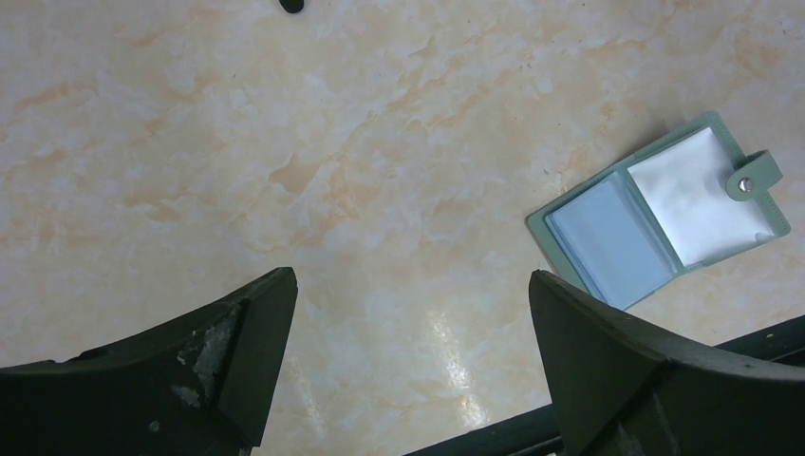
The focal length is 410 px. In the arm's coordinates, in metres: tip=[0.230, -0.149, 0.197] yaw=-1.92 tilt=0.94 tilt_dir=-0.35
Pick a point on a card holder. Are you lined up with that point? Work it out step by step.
Card holder: at (675, 209)
Spot straight below the gripper: (411, 268)
Error right in the image ≈ 0.202 m
Error up in the image ≈ 0.045 m
Image right, in the arm's axes = (cos(yaw), sin(yaw)) = (cos(-1.92), sin(-1.92)) = (-0.342, -0.940)
Image up, in the arm's axes = (-sin(yaw), cos(yaw)) = (0.940, -0.342)
Move = error right · image right + error up · image up = 0.202 · (-0.342, -0.940) + 0.045 · (0.940, -0.342) = (-0.027, -0.205) m
New position = tip + move = (0.230, -0.149) + (-0.027, -0.205) = (0.203, -0.354) m
Distance to move = √((-0.027)² + (-0.205)²) = 0.207 m
Lined up (within 0.02 m)? 0.207 ≥ 0.02, so no
